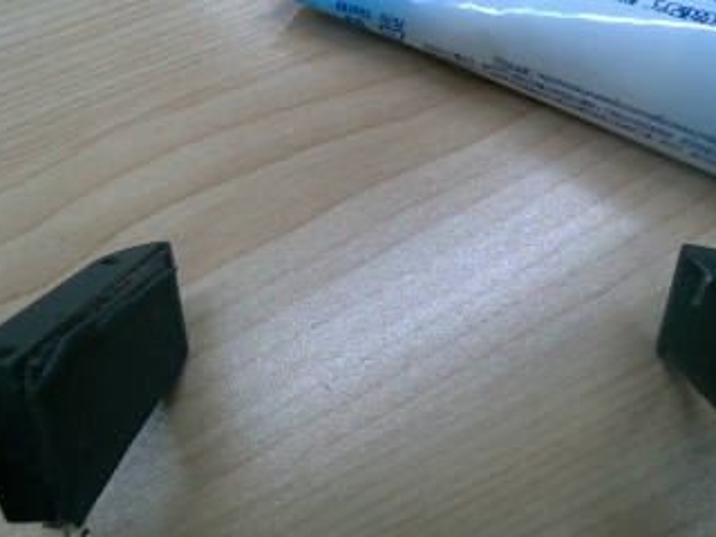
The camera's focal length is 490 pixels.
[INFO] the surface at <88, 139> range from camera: 120 mm
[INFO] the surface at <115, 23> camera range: 134 mm
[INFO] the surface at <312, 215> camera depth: 110 mm
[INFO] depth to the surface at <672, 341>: 87 mm
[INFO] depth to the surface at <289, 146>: 117 mm
